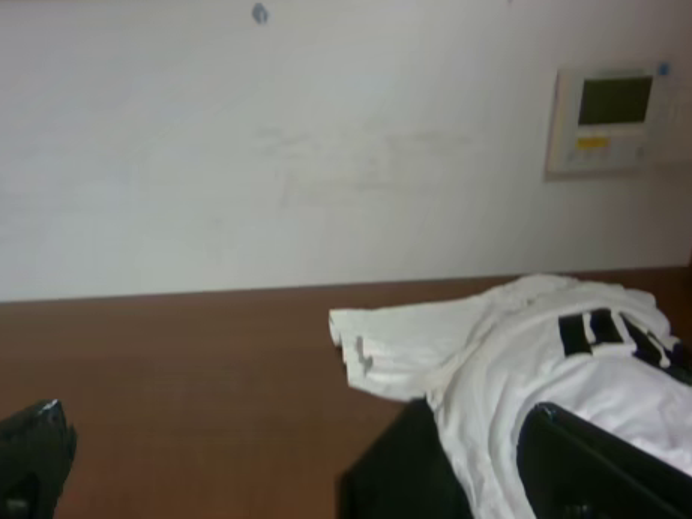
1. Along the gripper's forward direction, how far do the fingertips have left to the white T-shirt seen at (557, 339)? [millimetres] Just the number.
306
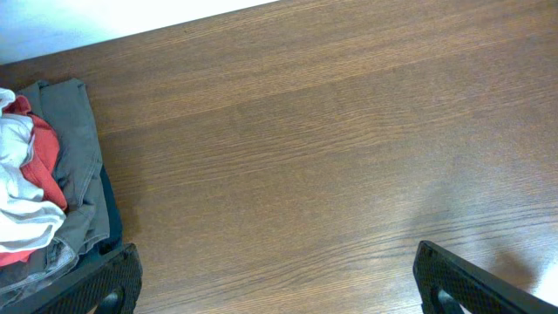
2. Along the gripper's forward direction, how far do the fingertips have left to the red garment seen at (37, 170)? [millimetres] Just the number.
215
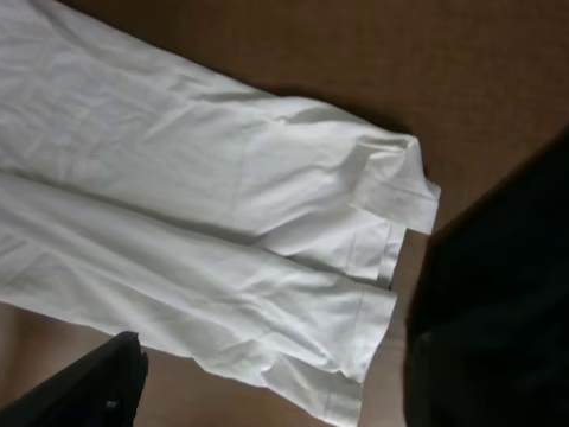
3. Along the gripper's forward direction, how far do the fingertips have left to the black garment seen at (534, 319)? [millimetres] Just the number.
150
